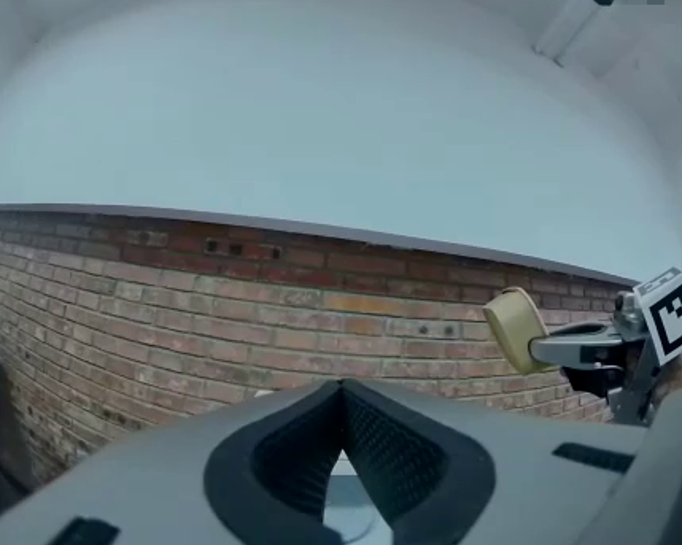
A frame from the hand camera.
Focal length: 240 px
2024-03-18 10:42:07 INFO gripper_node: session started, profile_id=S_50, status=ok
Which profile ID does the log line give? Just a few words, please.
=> S_50
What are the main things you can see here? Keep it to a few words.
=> Brick wall, white wall, grippers, yellowish cup-like object, black-and-white marker
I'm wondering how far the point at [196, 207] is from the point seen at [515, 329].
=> It's about 668 millimeters.
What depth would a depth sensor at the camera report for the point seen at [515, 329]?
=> Close to 250 millimeters.
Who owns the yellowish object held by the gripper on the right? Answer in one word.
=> Unknown
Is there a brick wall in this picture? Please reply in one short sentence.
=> Yes, there is a brick wall.
